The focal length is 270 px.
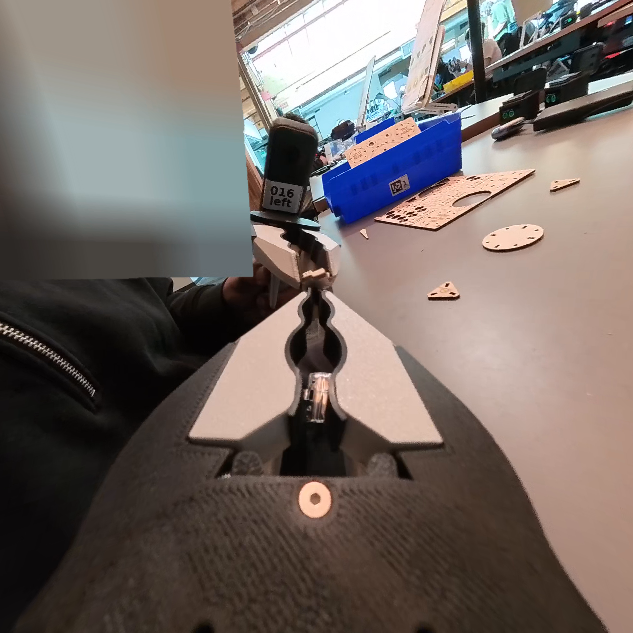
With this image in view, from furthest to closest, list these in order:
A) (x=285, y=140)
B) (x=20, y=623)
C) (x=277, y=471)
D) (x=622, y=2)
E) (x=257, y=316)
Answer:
(x=622, y=2) → (x=257, y=316) → (x=285, y=140) → (x=277, y=471) → (x=20, y=623)

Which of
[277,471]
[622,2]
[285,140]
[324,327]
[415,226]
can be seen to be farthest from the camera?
[622,2]

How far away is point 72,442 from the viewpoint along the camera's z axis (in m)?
0.151

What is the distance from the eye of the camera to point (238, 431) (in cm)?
6.6

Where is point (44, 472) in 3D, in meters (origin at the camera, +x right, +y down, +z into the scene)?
(-0.137, 0.078, 0.134)

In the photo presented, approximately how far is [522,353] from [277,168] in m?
0.256

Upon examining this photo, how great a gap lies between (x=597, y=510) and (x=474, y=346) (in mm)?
108

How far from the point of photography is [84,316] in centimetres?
19.2

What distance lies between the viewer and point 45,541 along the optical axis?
12.4cm

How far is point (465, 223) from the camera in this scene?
367 millimetres

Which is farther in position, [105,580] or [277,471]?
[277,471]

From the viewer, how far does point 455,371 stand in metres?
0.192

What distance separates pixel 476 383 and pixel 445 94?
15.032 feet

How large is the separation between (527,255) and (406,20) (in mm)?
6623

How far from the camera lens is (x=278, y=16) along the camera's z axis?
453.3 centimetres

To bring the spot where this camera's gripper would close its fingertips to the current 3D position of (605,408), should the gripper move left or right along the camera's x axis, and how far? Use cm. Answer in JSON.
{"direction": "right", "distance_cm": 14.9}

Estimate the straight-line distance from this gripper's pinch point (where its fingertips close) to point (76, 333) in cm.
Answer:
17.1

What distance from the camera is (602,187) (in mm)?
292

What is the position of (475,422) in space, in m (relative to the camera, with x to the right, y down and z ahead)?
(0.041, 0.027, 0.069)

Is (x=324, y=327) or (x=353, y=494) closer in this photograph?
(x=353, y=494)

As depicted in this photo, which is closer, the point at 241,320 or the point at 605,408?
the point at 605,408

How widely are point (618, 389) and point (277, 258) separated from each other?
0.666 feet

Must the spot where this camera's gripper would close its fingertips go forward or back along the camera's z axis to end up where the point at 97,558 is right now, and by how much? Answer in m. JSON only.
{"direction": "back", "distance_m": 0.107}

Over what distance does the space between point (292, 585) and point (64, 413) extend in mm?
183

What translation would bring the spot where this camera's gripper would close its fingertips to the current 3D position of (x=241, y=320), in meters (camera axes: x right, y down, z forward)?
(-0.087, 0.020, 0.155)

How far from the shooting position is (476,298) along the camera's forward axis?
0.790ft

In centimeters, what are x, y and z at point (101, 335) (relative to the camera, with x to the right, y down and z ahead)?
(-16.0, 1.4, 19.8)
